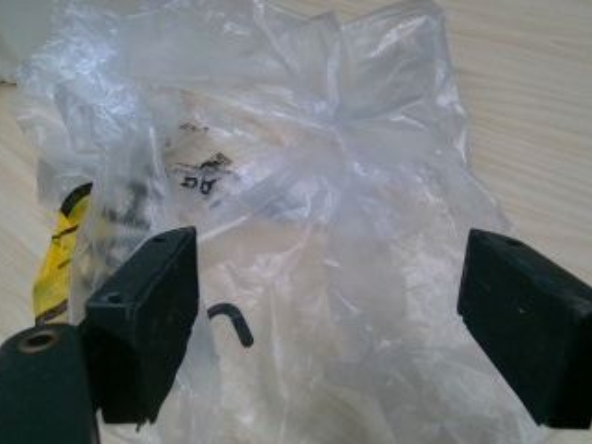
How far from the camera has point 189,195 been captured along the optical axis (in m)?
0.237

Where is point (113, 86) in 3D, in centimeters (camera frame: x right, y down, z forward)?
(-9.5, -7.1, 20.7)

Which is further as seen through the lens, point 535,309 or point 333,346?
point 333,346

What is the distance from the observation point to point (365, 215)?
0.211 metres

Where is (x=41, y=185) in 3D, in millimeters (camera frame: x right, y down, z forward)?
(-160, -23, 249)

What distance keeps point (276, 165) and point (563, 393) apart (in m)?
0.191

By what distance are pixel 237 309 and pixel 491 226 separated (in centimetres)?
12.2

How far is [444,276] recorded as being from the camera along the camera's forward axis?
0.189 metres

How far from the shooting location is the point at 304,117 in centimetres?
24.9

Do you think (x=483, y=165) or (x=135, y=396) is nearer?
(x=135, y=396)

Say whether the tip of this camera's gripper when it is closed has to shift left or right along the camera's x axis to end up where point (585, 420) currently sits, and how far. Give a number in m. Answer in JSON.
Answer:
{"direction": "right", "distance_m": 0.042}

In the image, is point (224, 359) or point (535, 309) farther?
point (224, 359)

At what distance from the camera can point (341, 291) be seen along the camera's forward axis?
192 mm

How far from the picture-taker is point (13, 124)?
0.297 meters

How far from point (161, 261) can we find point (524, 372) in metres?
0.074

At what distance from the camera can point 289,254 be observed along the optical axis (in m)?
0.207

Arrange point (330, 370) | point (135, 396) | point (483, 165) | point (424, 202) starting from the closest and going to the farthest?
point (135, 396), point (330, 370), point (424, 202), point (483, 165)

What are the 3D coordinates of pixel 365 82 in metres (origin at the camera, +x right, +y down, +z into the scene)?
(0.037, -0.075, 0.215)

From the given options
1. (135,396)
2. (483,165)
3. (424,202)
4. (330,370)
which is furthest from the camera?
(483,165)

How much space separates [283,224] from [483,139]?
0.436ft

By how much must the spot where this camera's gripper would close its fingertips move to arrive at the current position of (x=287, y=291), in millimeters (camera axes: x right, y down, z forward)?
(-11, 27, 84)

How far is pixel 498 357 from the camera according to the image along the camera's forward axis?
84mm

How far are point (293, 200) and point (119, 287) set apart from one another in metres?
0.157

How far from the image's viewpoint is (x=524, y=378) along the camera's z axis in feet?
0.249

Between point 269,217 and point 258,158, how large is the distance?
0.045 metres

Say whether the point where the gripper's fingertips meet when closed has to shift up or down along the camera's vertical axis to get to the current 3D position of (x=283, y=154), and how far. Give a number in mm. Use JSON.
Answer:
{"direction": "up", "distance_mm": 47}

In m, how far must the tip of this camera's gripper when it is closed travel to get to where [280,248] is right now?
0.099
